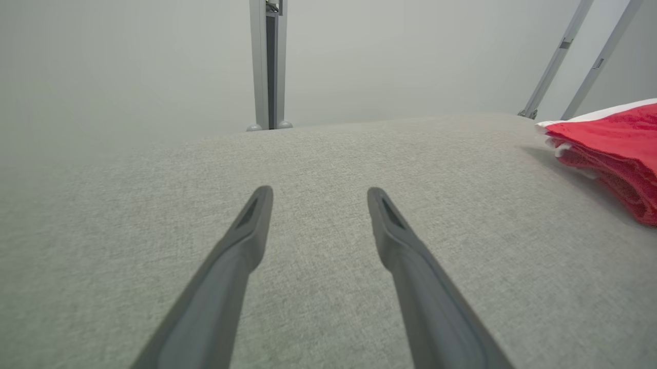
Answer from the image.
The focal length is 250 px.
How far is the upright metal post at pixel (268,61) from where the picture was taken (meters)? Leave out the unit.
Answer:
0.544
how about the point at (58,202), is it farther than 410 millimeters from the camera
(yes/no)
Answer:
no
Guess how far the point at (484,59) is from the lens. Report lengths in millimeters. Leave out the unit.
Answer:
757
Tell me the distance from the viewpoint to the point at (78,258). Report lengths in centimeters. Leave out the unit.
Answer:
13.4
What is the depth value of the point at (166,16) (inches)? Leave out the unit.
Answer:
16.3
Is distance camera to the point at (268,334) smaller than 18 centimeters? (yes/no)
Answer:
yes
